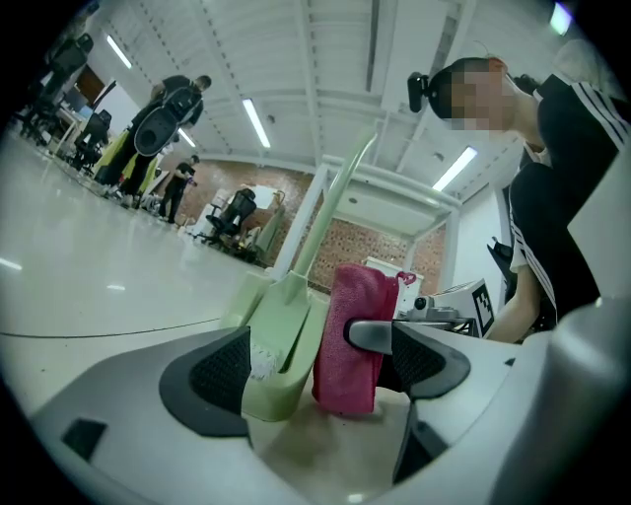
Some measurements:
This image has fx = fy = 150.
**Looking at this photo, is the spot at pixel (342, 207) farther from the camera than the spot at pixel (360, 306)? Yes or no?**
yes

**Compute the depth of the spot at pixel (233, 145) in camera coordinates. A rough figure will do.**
approximately 367 cm

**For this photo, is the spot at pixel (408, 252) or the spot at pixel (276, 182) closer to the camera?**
the spot at pixel (408, 252)

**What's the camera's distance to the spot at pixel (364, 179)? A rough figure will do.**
approximately 72 cm

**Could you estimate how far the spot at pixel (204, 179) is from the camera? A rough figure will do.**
approximately 365 cm

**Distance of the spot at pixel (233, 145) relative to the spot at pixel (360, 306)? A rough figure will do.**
approximately 563 cm

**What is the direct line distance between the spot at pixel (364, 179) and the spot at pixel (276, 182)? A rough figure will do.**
approximately 326 cm

